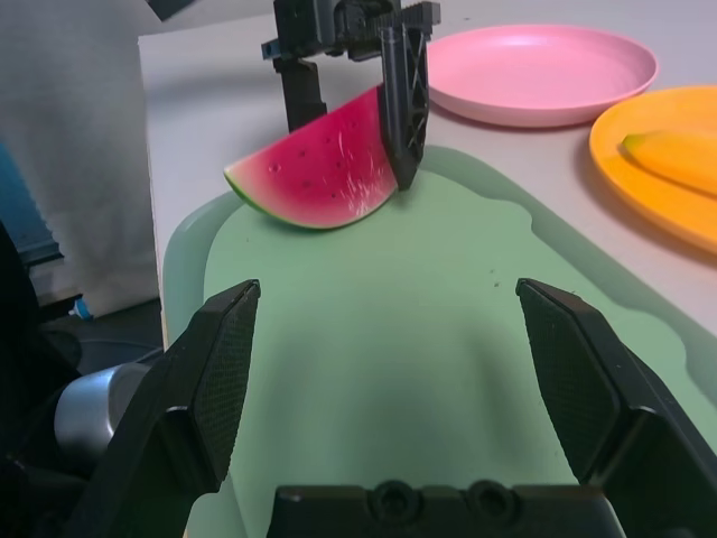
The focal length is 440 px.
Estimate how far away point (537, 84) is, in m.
0.373
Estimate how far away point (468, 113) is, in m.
0.344
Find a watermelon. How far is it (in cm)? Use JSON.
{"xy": [325, 176], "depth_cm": 25.4}
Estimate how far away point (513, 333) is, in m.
0.199
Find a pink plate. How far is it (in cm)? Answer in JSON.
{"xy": [504, 75], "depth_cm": 39.3}
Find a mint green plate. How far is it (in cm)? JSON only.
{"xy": [392, 363], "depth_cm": 19.4}
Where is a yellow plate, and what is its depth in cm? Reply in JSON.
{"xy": [683, 212], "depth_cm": 23.5}
